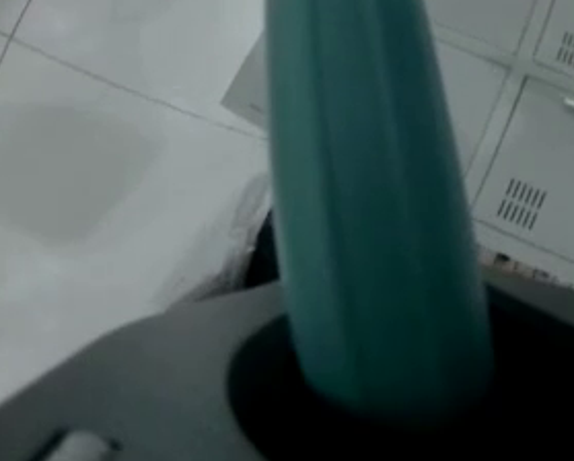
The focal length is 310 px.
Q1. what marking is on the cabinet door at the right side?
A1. It has rows of short dark vent slots.

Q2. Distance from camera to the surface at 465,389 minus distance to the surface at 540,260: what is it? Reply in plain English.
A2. That's about -28.7 cm.

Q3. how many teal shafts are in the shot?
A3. Just one.

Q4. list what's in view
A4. A teal shaft in a black opening on a dark grey body, a pale tiled floor, and light grey cabinets with vents.

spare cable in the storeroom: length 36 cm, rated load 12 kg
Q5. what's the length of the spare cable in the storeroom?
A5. 36 cm

